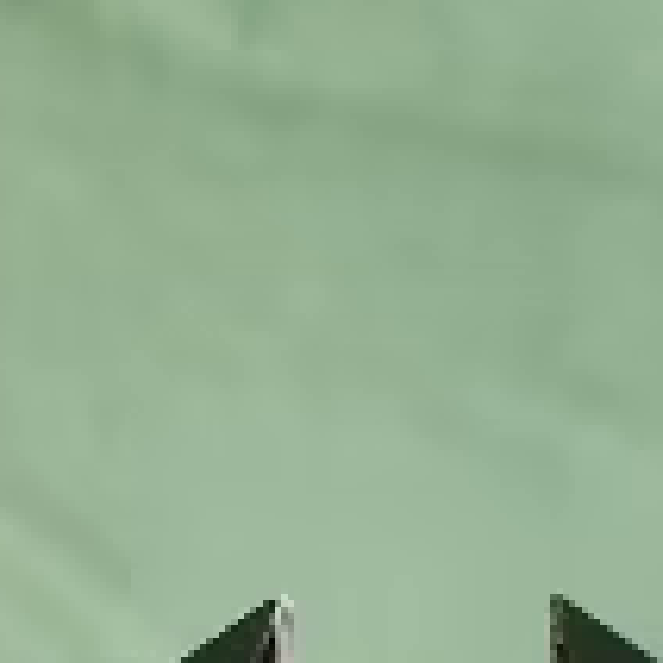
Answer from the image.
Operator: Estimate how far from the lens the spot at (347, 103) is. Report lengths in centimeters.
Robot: Depth: 33.9 cm.
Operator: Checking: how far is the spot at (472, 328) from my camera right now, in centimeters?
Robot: It's 33.6 cm away.
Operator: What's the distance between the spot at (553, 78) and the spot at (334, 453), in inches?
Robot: Close to 4.2 in.
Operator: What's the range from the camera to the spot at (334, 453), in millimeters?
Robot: Maybe 360 mm.
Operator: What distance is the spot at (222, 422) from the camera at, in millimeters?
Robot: Approximately 373 mm.
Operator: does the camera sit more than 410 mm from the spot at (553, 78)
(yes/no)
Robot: No
